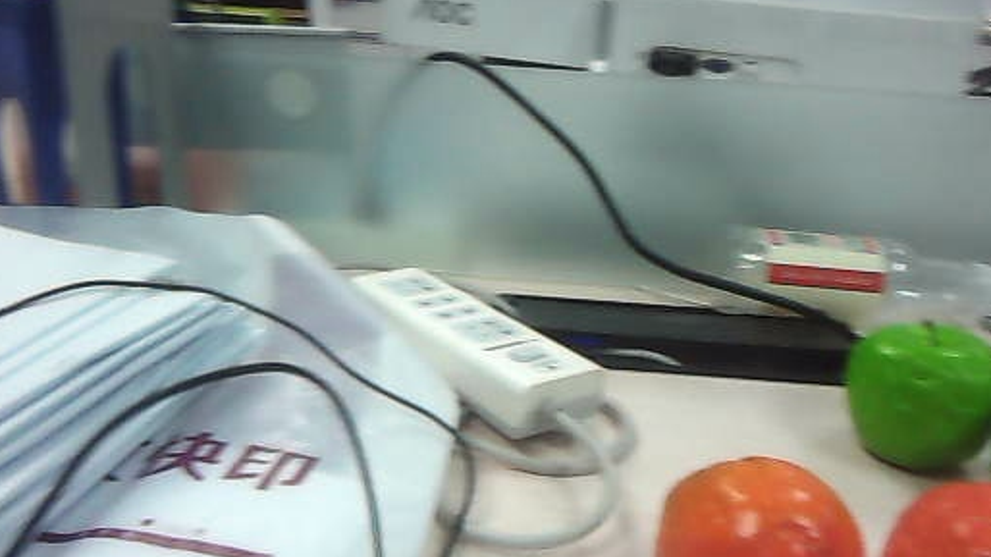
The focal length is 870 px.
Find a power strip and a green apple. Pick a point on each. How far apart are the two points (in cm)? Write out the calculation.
Power strip: at (521, 378), depth ≈ 45.1 cm
Green apple: at (928, 384), depth ≈ 44.4 cm
Gap in the image plane ≈ 20.5 cm
Depth gap = 45.1 - 44.4 = 0.7 cm
Straight-line distance = √(gap in the image plane² + depth gap²) = √(20.5² + 0.7²) = 20.5 cm
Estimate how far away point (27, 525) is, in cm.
32.2
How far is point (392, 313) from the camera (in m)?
0.539
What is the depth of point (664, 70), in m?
0.777
